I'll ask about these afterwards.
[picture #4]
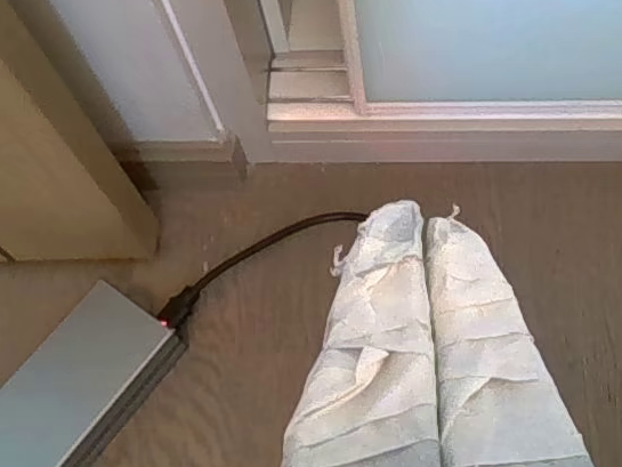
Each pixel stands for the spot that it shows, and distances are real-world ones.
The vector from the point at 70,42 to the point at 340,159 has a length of 307 mm.
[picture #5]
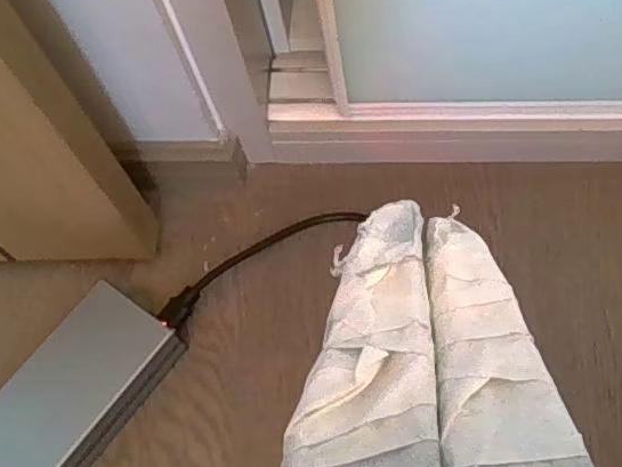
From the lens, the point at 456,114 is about 766 mm away.
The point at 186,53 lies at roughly 672 mm from the camera.
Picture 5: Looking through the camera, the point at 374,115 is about 777 mm away.
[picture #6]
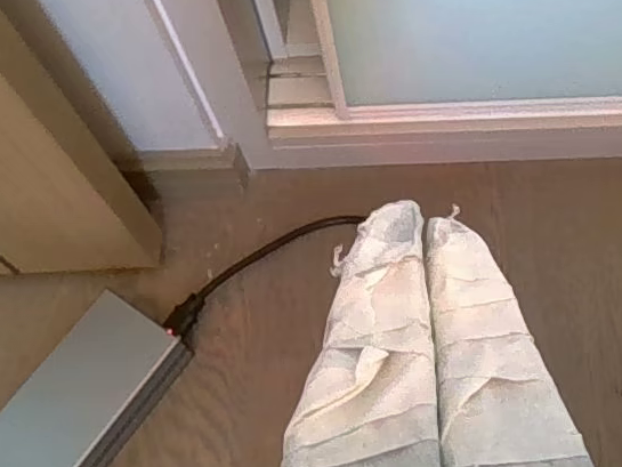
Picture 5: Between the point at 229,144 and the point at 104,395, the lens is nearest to the point at 104,395.
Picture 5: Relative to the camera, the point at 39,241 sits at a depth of 746 mm.
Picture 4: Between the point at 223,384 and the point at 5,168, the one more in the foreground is the point at 5,168.
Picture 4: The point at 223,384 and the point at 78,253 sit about 203 mm from each other.
